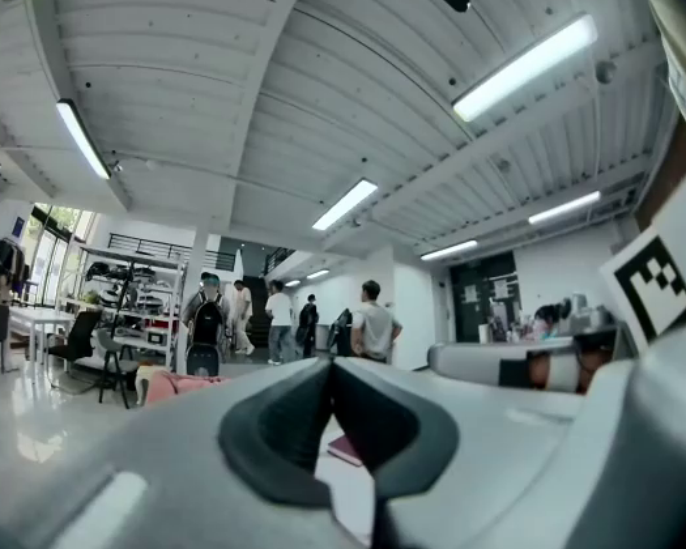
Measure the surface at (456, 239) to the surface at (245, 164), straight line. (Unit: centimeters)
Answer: About 375.1 centimeters apart.
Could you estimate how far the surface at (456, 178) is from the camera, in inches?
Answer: About 84.6 inches.
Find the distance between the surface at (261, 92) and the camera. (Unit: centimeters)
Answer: The surface at (261, 92) sits about 109.9 centimeters away.
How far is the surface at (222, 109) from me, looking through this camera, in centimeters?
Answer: Looks like 116.3 centimeters.
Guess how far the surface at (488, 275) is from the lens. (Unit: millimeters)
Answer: 4444 millimeters.
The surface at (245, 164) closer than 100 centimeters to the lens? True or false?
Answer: False.
